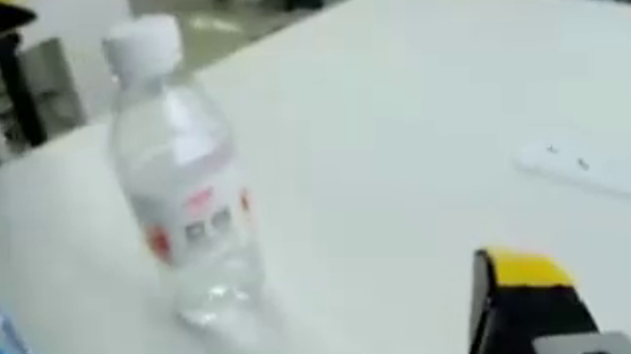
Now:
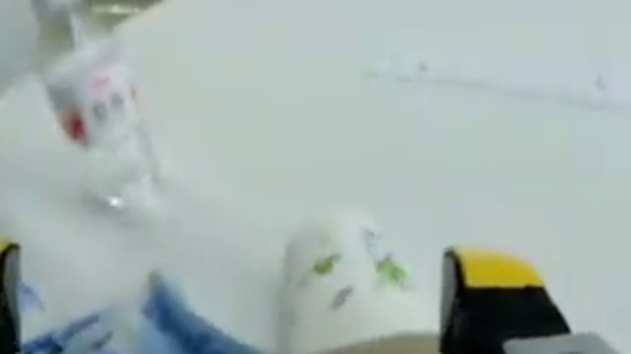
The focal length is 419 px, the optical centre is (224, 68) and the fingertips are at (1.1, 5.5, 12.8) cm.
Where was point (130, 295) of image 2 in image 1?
out of view
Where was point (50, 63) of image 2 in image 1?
[131, 156]
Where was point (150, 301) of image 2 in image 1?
out of view
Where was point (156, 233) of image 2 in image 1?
out of view
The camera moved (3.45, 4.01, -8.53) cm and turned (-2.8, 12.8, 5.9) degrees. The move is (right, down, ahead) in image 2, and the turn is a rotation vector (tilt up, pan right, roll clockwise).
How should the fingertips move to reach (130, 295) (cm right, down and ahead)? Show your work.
In image 1: out of view, so can't triangulate
Depth by eye ≈ 22.3 cm
Right of the camera ≈ -5.7 cm
Down from the camera ≈ 13.8 cm
Offset = (right, down, depth) − fingertips = (-5.7, 13.8, 22.3) − (1.1, 5.5, 12.8) = (-6.8, 8.3, 9.5) cm
Between the fingers? no
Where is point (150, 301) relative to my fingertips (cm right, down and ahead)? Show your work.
In image 1: out of view, so can't triangulate
Depth by eye ≈ 20.7 cm
Right of the camera ≈ -4.2 cm
Down from the camera ≈ 13.1 cm
Offset = (right, down, depth) − fingertips = (-4.2, 13.1, 20.7) − (1.1, 5.5, 12.8) = (-5.3, 7.6, 7.9) cm
Between the fingers? no
